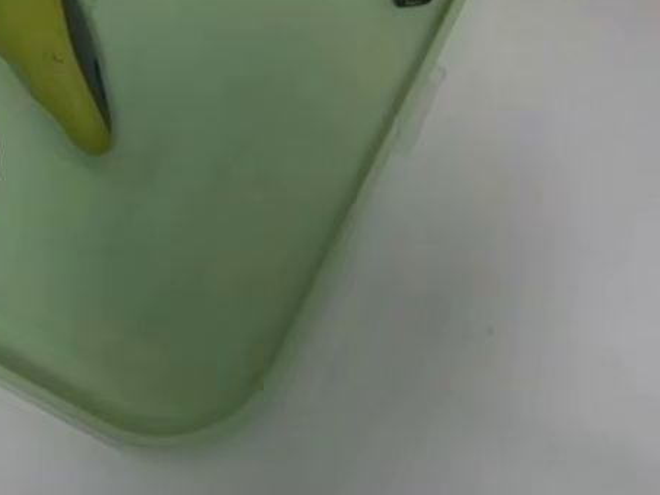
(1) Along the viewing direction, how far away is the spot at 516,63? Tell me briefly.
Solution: Its depth is about 0.288 metres.
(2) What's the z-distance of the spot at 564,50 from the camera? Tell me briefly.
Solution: 0.289 metres from the camera.
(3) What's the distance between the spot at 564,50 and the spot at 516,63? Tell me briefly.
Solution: It comes to 0.015 metres.
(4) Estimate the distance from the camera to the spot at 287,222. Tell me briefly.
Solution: About 0.274 metres.
